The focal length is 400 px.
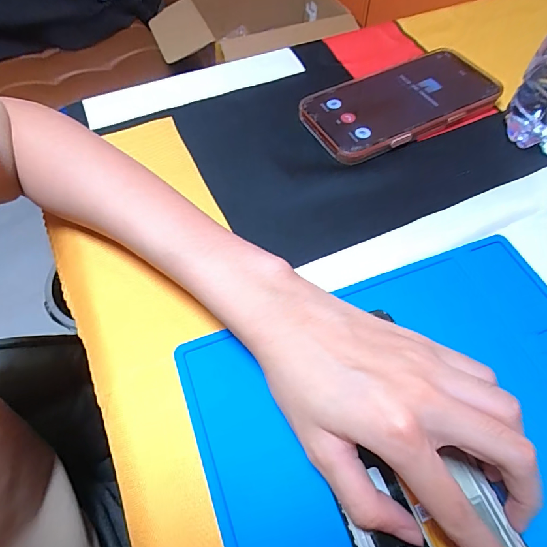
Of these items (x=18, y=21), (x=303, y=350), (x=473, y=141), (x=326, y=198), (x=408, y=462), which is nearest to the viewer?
(x=408, y=462)

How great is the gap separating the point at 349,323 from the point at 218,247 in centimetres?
8.0

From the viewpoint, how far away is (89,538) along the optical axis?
0.345m

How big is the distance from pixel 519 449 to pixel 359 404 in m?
0.065

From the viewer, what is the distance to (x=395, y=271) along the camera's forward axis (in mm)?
260

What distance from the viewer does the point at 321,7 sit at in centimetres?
95.1

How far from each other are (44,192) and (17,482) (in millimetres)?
230

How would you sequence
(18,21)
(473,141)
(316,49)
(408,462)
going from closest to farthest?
(408,462) < (473,141) < (316,49) < (18,21)

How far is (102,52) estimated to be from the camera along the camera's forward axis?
103.7cm

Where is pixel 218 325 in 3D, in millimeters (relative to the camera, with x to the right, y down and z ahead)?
(-32, 31, 240)

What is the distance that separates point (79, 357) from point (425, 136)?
0.414 meters

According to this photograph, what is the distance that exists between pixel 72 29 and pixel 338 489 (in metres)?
1.210

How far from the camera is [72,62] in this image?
41.07 inches

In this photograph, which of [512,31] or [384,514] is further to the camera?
[512,31]

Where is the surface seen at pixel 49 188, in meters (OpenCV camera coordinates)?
(-0.140, -0.053, 0.252)

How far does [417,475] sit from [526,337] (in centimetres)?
13.0

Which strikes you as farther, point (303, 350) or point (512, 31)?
point (512, 31)

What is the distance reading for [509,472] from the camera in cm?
16.4

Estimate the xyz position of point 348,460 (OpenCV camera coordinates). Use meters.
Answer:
(0.033, 0.082, 0.178)

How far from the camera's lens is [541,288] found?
0.817 feet

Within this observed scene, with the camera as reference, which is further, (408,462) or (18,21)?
(18,21)

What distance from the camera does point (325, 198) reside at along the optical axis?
0.986 feet

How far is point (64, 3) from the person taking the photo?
997 millimetres
